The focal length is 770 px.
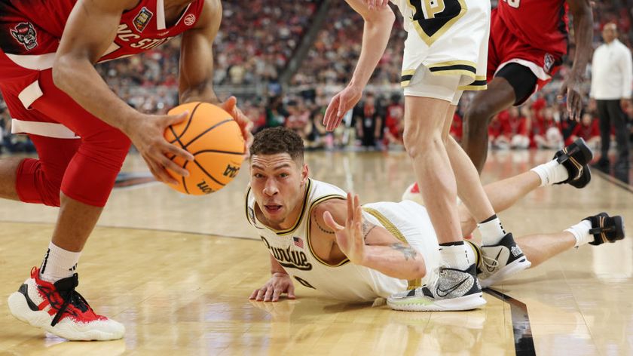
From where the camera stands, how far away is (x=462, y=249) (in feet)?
12.1

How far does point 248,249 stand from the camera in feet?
17.7

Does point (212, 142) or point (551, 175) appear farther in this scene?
point (551, 175)

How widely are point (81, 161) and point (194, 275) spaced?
154 cm

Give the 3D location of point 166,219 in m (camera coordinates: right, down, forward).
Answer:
(-1.38, 0.38, 7.06)

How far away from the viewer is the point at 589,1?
214 inches

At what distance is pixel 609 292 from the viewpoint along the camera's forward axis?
12.7 ft

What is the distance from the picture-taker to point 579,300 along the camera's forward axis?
3738 millimetres

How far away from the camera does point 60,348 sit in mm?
3051

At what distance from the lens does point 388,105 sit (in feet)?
64.1

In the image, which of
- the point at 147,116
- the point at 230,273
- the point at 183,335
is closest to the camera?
the point at 147,116

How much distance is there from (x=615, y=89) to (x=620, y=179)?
2.09 m

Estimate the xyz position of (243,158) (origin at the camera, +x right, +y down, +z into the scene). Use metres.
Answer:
(-0.26, -0.07, 2.78)

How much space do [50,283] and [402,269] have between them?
1481 millimetres

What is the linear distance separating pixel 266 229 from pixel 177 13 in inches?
42.1

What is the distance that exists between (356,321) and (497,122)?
15.8m

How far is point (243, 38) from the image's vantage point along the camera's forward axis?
1081 inches

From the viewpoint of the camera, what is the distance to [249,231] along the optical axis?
6.24 m

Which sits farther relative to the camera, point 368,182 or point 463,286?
point 368,182

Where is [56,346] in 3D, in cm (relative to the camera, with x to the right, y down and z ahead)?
(-104, 68, 308)

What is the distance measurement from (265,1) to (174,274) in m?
26.7

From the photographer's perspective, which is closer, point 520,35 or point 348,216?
point 348,216

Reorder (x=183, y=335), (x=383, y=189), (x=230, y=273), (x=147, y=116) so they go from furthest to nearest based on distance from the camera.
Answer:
(x=383, y=189) > (x=230, y=273) > (x=183, y=335) > (x=147, y=116)
